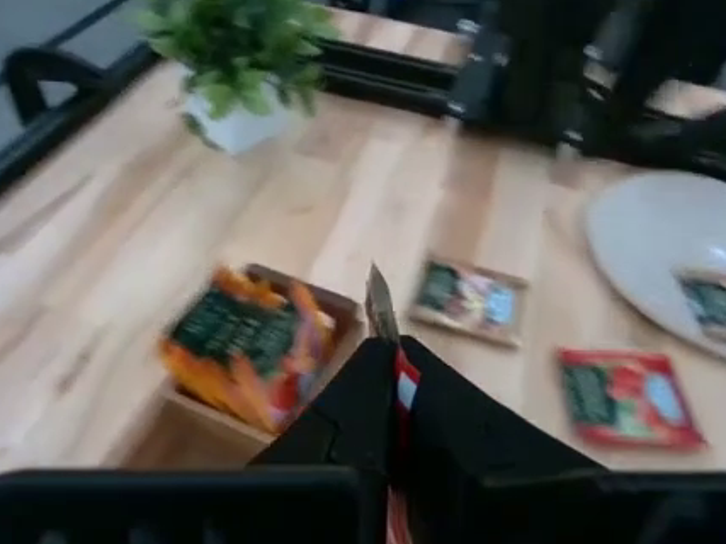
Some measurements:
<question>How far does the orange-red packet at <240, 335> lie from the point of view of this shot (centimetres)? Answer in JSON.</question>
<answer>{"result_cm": 27.1}</answer>
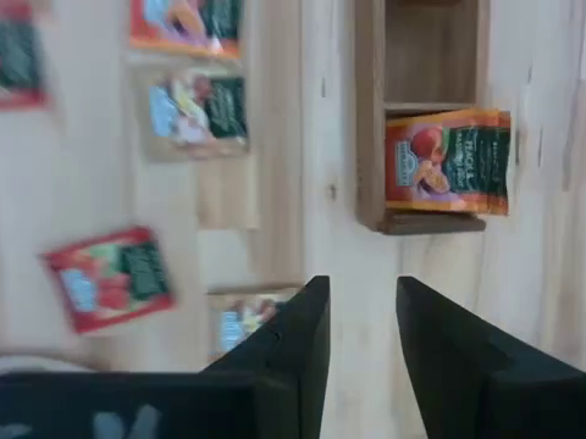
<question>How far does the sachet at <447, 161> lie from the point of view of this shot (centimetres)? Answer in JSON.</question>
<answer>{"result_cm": 25.7}</answer>
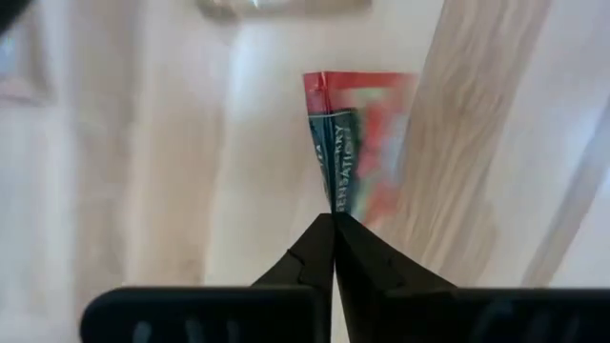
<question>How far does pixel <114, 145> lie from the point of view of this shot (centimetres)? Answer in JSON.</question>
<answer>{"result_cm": 15.3}</answer>
